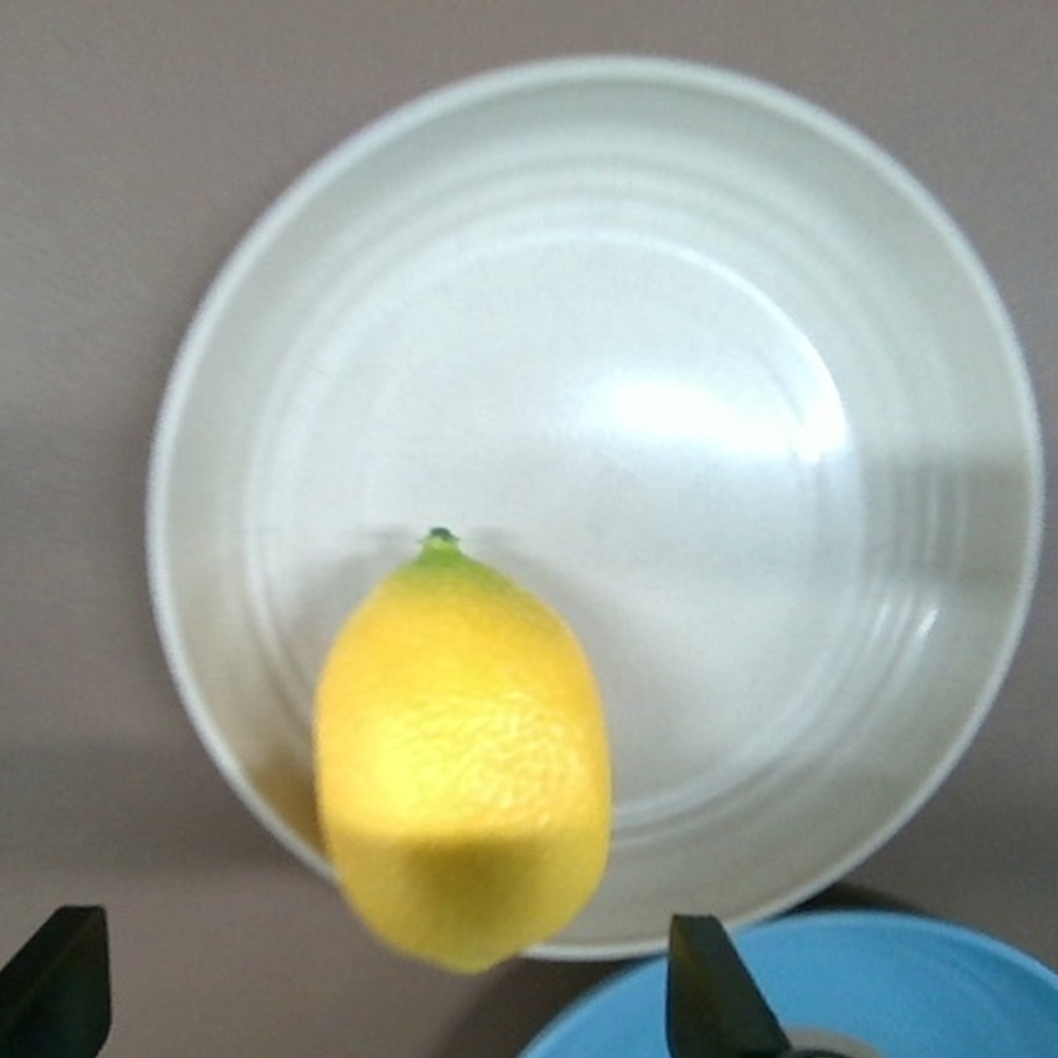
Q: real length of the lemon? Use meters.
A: 0.092 m
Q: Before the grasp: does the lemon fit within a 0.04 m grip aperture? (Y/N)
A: N
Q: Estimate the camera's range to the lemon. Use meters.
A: 0.178 m
